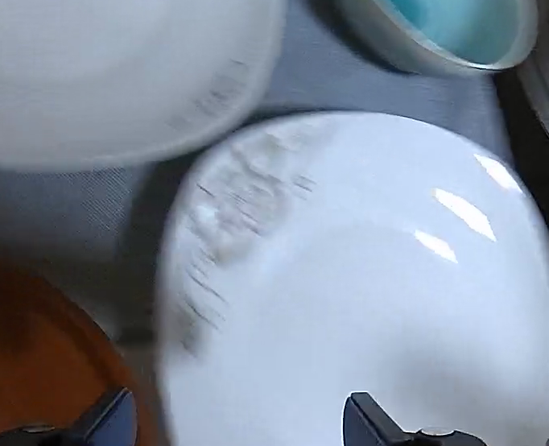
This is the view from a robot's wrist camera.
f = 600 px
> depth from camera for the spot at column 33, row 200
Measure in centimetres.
approx. 22.7cm
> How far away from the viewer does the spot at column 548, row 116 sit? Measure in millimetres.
approx. 374mm
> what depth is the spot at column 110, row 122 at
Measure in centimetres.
approx. 22.8cm
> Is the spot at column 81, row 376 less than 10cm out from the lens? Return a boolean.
false
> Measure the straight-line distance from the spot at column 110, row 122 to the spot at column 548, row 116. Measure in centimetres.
approx. 28.9cm
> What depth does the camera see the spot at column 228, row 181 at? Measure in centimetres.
approx. 24.0cm
